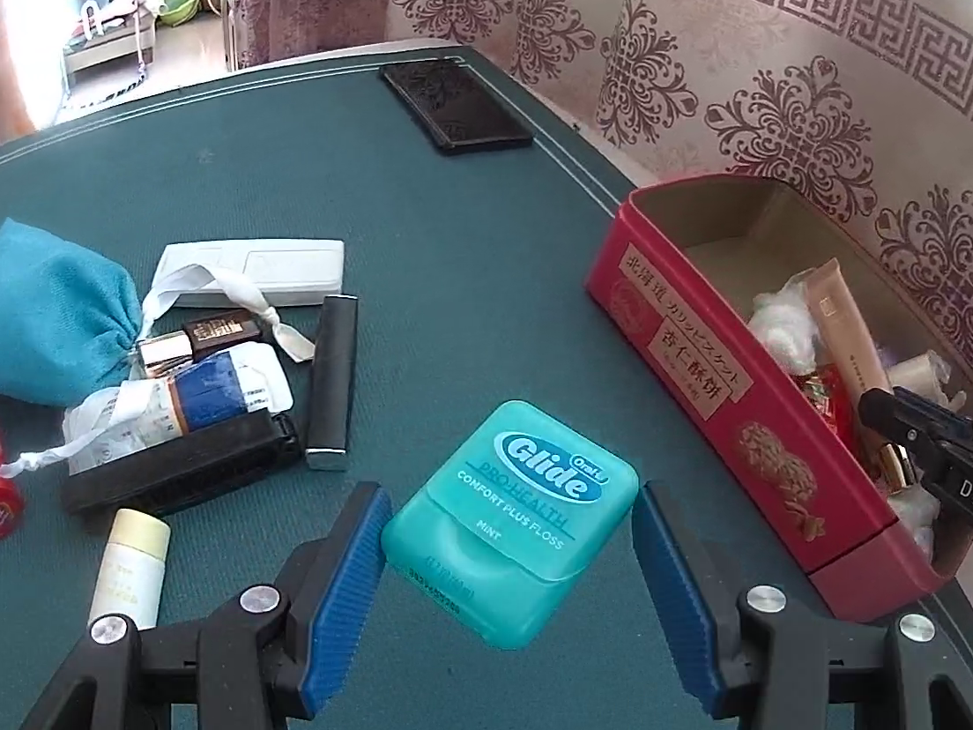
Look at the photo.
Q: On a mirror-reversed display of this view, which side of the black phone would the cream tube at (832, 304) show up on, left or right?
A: left
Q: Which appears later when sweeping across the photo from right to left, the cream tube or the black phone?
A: the black phone
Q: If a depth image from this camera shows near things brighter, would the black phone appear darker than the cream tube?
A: yes
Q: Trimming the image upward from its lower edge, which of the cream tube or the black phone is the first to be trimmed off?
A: the cream tube
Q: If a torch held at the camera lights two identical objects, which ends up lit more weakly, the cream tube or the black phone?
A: the black phone
